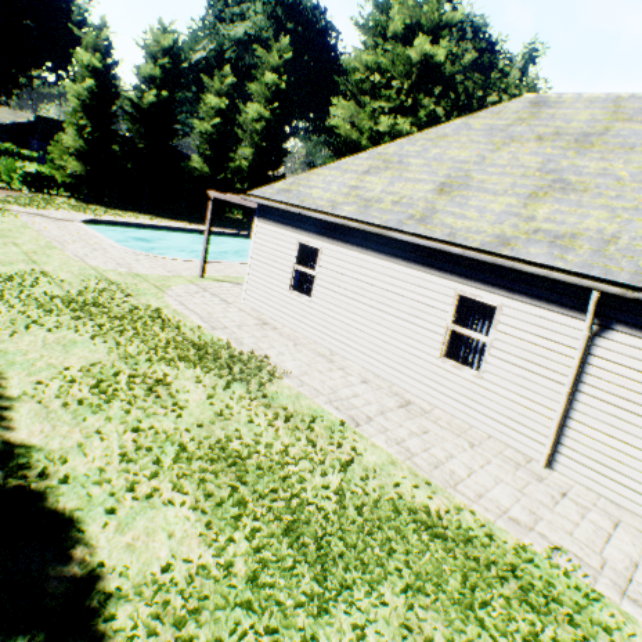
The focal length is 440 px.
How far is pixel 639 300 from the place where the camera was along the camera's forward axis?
255 inches

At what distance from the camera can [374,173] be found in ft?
38.7

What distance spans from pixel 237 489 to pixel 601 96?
12.7 meters

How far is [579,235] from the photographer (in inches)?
304

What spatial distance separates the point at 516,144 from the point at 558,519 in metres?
8.41

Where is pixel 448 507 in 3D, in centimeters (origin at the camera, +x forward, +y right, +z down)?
(633, 178, 256)

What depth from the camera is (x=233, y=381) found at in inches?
347

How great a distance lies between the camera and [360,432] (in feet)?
25.9

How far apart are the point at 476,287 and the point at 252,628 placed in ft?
22.1

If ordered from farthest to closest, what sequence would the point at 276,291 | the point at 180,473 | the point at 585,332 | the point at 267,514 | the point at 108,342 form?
the point at 276,291 → the point at 108,342 → the point at 585,332 → the point at 180,473 → the point at 267,514

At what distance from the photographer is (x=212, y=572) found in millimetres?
4660

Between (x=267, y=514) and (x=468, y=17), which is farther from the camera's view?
(x=468, y=17)

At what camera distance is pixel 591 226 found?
7.80 m

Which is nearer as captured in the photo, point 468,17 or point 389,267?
point 389,267

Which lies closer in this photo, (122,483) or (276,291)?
(122,483)

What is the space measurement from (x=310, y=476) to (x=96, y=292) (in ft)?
29.8

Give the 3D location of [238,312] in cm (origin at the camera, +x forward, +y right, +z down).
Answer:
(1331, -245, -31)

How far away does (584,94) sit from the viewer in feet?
37.2

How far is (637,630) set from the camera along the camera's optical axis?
5.00m

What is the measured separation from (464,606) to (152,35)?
37461 millimetres

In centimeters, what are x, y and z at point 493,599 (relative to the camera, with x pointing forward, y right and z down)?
(500, 187, 300)

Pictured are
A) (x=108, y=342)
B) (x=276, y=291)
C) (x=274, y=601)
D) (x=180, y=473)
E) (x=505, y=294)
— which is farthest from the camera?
(x=276, y=291)

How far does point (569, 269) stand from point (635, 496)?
3.70 metres
